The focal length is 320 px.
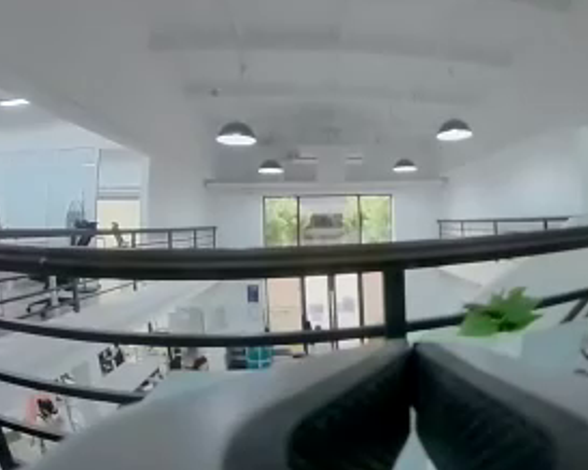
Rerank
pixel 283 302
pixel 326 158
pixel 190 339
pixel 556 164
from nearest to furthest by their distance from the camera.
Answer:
pixel 190 339 → pixel 556 164 → pixel 326 158 → pixel 283 302

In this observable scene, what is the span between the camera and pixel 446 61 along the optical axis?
14.343ft

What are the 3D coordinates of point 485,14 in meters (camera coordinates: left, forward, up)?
(-2.418, 3.218, 3.008)

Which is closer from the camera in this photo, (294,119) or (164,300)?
(164,300)

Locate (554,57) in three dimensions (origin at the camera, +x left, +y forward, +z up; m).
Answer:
(-3.616, 3.195, 2.558)

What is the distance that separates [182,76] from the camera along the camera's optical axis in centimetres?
555.2

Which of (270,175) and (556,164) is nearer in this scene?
(556,164)

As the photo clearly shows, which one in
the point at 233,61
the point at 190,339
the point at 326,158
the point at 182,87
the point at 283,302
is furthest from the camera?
the point at 283,302

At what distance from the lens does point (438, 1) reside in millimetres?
3193

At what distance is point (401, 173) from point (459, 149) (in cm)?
158.7

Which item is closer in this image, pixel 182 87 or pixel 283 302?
pixel 182 87

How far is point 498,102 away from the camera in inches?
187.46

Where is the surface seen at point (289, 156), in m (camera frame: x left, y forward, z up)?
(0.134, 7.065, 1.684)

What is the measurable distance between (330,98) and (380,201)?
2.46m

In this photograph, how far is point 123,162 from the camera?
5.95 meters

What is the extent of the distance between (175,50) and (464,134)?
15.014 feet

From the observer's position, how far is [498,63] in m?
4.16

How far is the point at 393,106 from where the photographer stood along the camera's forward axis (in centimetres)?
611.3

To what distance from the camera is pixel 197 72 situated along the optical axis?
535.9 cm

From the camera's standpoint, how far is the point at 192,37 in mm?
4447

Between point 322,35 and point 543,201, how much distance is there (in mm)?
4356

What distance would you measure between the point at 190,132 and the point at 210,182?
117.3 centimetres

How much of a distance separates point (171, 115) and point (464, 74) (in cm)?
550.8
